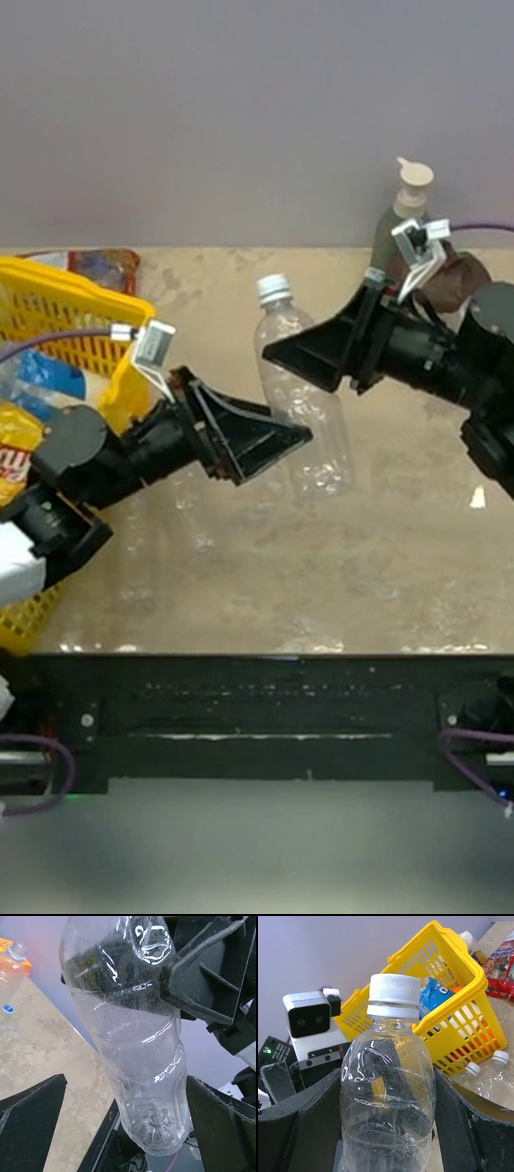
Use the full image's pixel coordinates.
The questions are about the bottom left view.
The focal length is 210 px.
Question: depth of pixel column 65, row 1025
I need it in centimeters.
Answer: About 71.1cm.

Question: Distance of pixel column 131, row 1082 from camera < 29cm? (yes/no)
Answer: Yes.

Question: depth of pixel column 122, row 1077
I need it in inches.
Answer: About 4.9in.

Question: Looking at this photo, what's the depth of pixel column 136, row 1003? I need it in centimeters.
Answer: About 9.6cm.

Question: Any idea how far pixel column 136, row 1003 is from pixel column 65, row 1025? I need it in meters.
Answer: About 0.653m.

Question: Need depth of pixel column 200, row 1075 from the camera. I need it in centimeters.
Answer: About 70.8cm.

